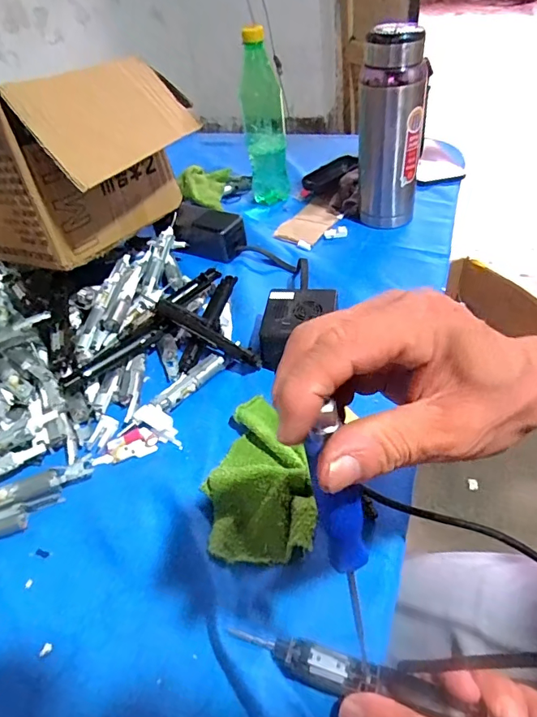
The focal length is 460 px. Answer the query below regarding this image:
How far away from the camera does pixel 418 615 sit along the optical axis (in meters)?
0.397

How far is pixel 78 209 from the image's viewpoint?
506 millimetres

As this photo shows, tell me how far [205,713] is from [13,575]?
177 millimetres

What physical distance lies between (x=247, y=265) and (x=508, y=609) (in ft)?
1.496

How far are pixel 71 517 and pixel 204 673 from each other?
0.527 ft

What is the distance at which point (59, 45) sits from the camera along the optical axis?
1.389 metres

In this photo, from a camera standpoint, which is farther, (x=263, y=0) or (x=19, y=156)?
(x=263, y=0)

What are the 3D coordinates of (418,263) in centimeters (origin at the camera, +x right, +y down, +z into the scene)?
(18.9, -11.9, 56.9)

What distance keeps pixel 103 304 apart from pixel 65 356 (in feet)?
0.255

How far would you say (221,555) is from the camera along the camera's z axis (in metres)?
0.344

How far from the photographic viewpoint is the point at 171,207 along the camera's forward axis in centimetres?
62.8

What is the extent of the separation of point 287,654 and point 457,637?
0.167m

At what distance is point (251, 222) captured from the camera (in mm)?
680

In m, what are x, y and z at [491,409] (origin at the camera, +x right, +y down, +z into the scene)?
(0.088, 0.020, 0.181)

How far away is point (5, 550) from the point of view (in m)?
0.374

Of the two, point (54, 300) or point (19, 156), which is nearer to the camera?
point (19, 156)

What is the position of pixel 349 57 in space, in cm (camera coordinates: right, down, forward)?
(32.3, -120.6, 178.8)

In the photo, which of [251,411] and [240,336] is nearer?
[251,411]

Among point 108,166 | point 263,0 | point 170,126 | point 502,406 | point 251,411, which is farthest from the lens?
point 263,0

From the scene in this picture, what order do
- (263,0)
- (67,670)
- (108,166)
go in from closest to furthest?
(67,670)
(108,166)
(263,0)

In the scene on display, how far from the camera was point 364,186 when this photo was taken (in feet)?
2.035

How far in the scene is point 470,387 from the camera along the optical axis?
0.181m

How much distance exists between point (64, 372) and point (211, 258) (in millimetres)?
250
